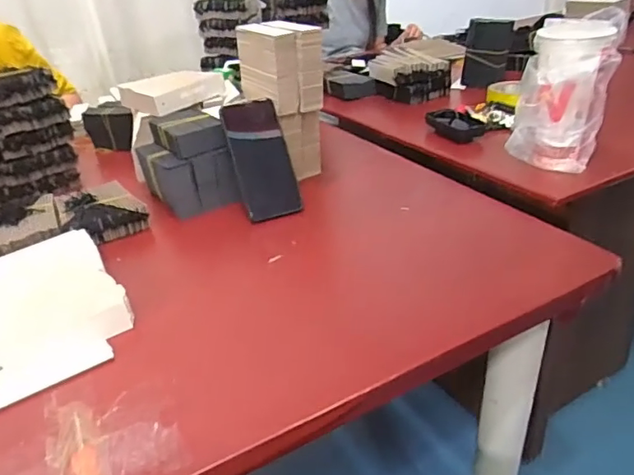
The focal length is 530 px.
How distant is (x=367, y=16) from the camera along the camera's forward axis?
174.9 cm

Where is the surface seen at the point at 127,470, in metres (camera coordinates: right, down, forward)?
(-0.137, 0.168, 0.381)

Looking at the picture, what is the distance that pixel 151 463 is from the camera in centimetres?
38.5

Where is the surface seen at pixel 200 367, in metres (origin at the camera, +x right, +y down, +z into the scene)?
(-0.107, 0.120, 0.485)

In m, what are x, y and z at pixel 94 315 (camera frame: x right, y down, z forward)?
(-0.214, 0.076, 0.510)

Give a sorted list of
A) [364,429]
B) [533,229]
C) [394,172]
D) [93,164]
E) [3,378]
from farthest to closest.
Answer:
[364,429]
[93,164]
[394,172]
[533,229]
[3,378]

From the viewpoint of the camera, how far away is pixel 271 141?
0.70m

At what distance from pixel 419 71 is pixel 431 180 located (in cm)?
26.4

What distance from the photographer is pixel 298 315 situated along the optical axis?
2.061 feet

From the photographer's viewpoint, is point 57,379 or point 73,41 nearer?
point 57,379

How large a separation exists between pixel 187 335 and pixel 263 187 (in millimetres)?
237

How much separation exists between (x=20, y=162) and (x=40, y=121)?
6.9cm

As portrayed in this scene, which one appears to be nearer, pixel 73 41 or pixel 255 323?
pixel 255 323

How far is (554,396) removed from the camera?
1235 millimetres

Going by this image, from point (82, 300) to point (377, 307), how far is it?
31.4 centimetres

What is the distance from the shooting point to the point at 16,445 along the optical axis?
411 mm

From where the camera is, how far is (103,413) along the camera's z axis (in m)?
0.43

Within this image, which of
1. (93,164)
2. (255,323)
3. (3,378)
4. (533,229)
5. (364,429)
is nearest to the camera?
(3,378)

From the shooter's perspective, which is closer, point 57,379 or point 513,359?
point 57,379

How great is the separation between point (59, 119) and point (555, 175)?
0.72 meters

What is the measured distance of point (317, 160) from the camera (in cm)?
79.8

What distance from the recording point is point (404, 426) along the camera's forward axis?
1.27 m

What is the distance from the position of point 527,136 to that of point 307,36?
323mm
